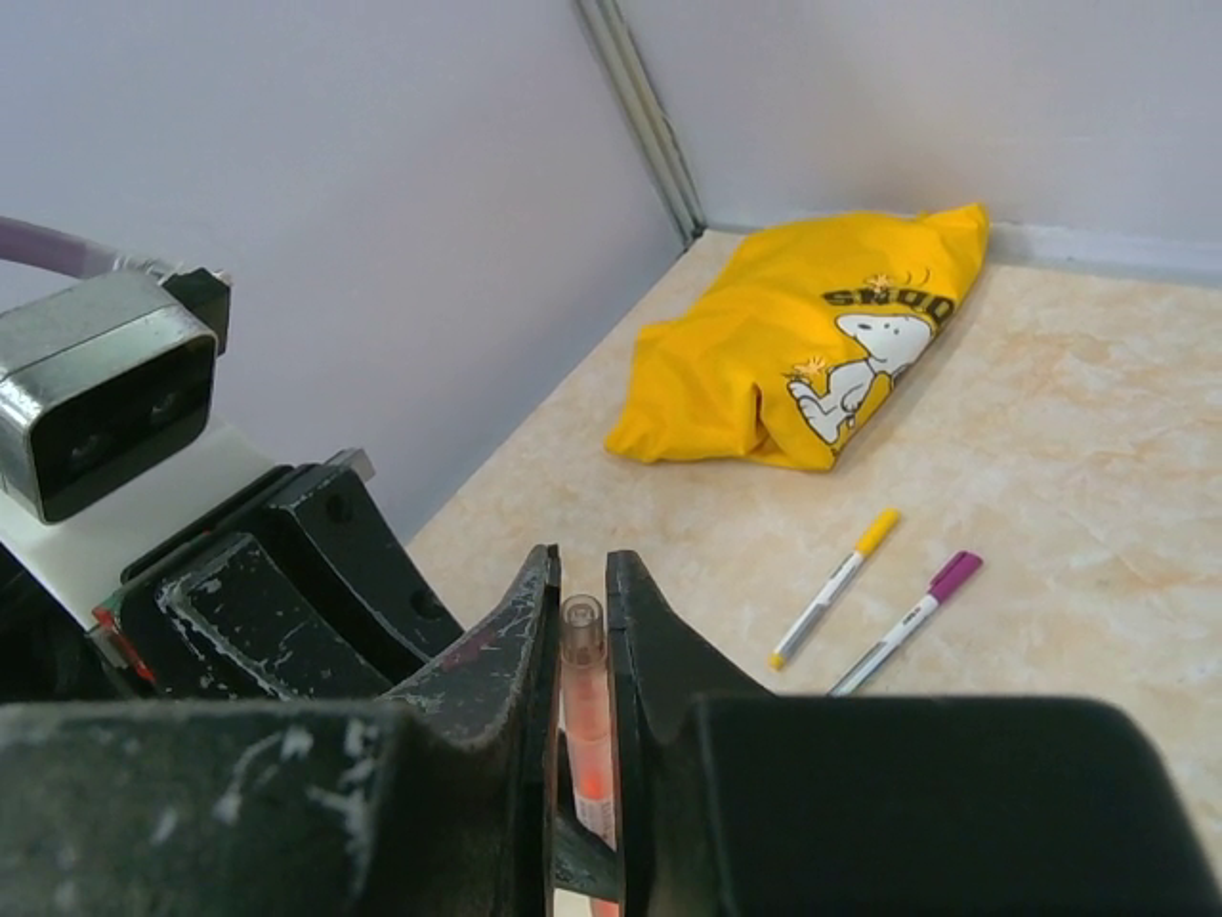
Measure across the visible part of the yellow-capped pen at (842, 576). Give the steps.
Physical size ≈ 14.3 cm
Opposite edges: (772, 667), (895, 509)
Apparent size = sqrt((895 - 772)^2 + (667 - 509)^2) = 200 px
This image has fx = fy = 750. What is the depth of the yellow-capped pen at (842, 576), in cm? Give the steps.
Distance from the camera = focal length * physical size / apparent size = 750 * 14.3 / 200 = 53.6 cm
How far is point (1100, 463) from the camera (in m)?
0.491
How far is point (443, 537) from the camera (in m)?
0.742
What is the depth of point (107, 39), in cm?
55.1
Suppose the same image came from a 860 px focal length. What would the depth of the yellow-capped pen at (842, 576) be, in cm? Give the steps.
Distance from the camera = focal length * physical size / apparent size = 860 * 14.3 / 200 = 61.5 cm
